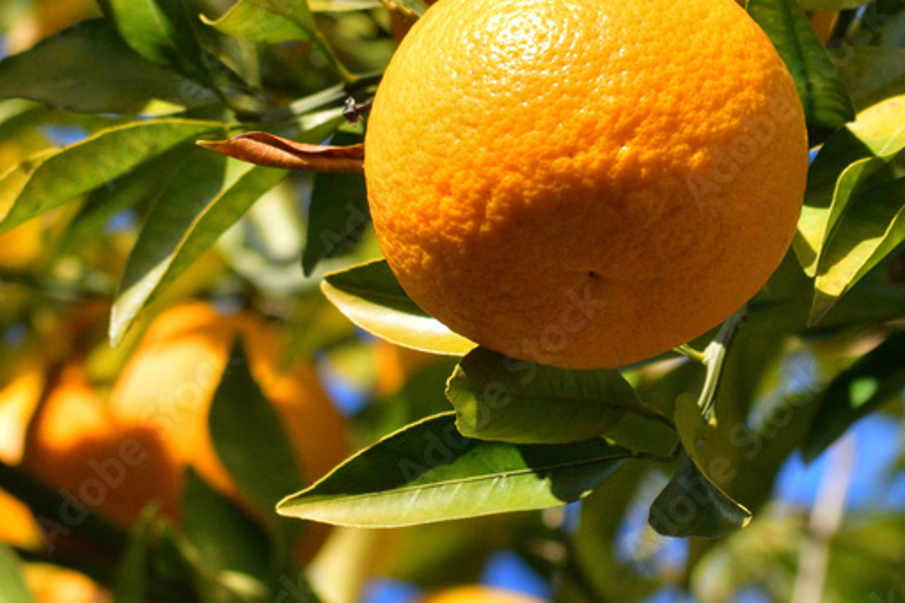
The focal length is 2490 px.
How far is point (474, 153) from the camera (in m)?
0.389
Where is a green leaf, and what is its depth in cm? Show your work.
Pixel: (453, 477)
Opposite edges: (279, 506), (630, 456)
Span in the image = √((630 - 279)² + (506 - 456)²) = 355 px
Actual span ≈ 6.1 cm
Distance from the camera = focal length × actual span / span in the image = 2490 × 6.1 / 355 = 42.8 cm
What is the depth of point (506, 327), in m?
0.398
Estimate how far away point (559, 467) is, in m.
0.430
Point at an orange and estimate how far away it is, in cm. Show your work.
Pixel: (586, 156)
Opposite edges: (366, 181), (806, 135)
Span in the image = √((806 - 366)² + (181 - 135)²) = 442 px
Actual span ≈ 7.0 cm
Distance from the camera = focal length × actual span / span in the image = 2490 × 7.0 / 442 = 39.4 cm
